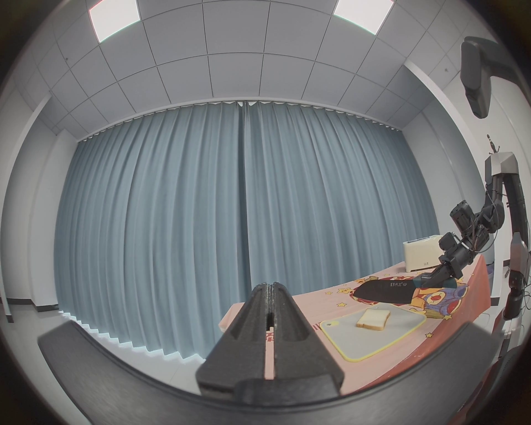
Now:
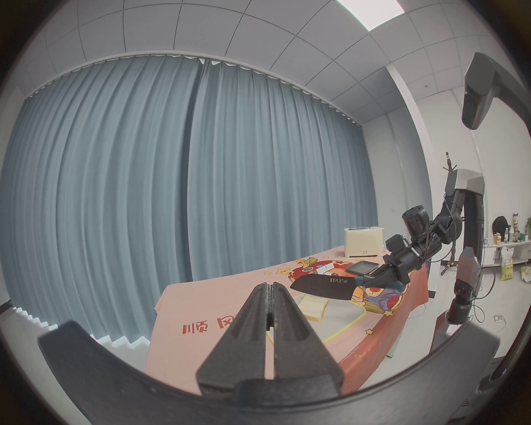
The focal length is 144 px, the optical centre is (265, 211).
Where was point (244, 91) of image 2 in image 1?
[283, 124]
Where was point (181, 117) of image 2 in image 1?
[233, 156]
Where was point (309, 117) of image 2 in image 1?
[348, 135]
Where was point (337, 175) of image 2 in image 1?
[388, 187]
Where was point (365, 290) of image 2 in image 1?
[426, 300]
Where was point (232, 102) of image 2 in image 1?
[275, 136]
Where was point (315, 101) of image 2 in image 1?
[350, 118]
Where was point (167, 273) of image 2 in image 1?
[228, 295]
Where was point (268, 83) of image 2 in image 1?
[303, 111]
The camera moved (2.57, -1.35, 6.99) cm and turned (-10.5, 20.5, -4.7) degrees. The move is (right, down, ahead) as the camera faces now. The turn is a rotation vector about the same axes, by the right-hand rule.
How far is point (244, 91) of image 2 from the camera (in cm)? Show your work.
Match in image 1: (283, 124)
Lens distortion: too large to triangulate
Depth ≈ 130.8 cm
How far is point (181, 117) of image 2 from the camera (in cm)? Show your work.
Match in image 1: (233, 156)
Lens distortion: too large to triangulate
Depth ≈ 98.4 cm
